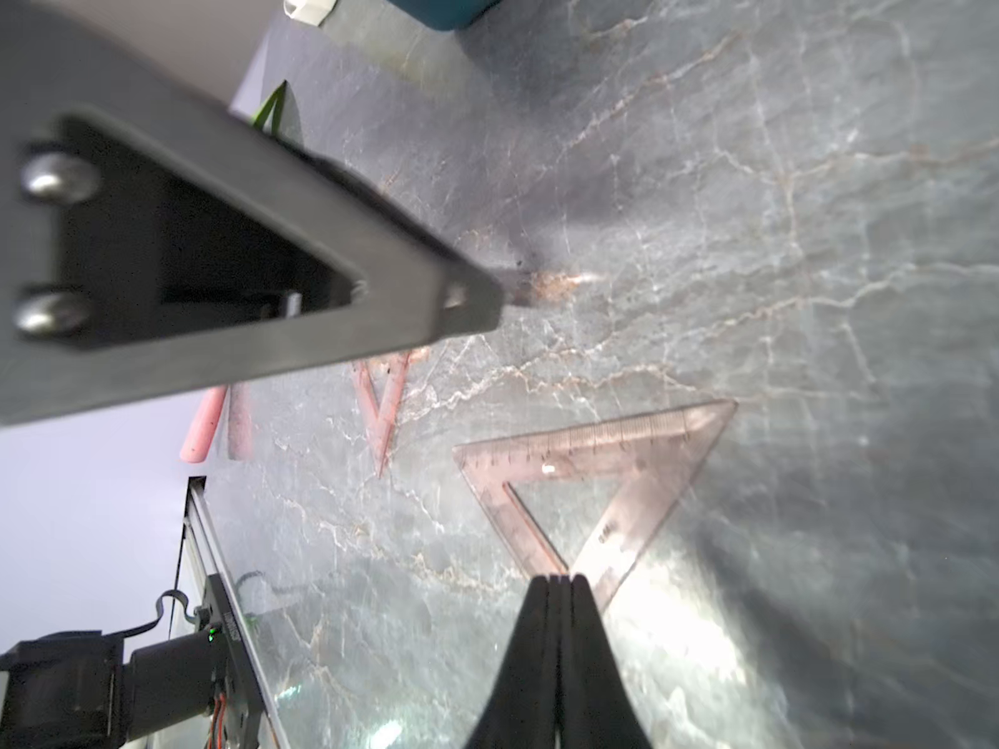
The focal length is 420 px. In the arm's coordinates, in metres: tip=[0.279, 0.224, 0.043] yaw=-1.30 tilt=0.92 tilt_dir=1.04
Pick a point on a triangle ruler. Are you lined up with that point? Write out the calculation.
Triangle ruler: pixel (652, 450)
Going straight down, the gripper lands at: (634, 569)
Offset right in the image: about 0.008 m
Offset up in the image: about 0.031 m
Image right, in the arm's axes = (cos(yaw), sin(yaw)) = (cos(-1.30), sin(-1.30)) = (0.267, -0.964)
Image up, in the arm's axes = (-sin(yaw), cos(yaw)) = (0.964, 0.267)
Move = offset right * image right + offset up * image up = 0.008 * (0.267, -0.964) + 0.031 * (0.964, 0.267) = (0.032, 0.001) m
New position = tip + move = (0.279, 0.224) + (0.032, 0.001) = (0.311, 0.225) m
Distance to move = sqrt(0.032^2 + 0.001^2) = 0.032 m
Lined up (within 0.02 m)? 0.032 >= 0.02, so no
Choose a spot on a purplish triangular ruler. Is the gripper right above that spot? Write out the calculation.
Purplish triangular ruler: pixel (377, 412)
Going straight down, the gripper lands at: (634, 569)
Offset right in the image: about -0.161 m
Offset up in the image: about 0.046 m
Image right, in the arm's axes = (cos(yaw), sin(yaw)) = (cos(-1.30), sin(-1.30)) = (0.267, -0.964)
Image up, in the arm's axes = (-sin(yaw), cos(yaw)) = (0.964, 0.267)
Move = offset right * image right + offset up * image up = -0.161 * (0.267, -0.964) + 0.046 * (0.964, 0.267) = (0.001, 0.167) m
New position = tip + move = (0.279, 0.224) + (0.001, 0.167) = (0.280, 0.391) m
Distance to move = sqrt(0.001^2 + 0.167^2) = 0.167 m
Lined up (within 0.02 m)? 0.167 >= 0.02, so no
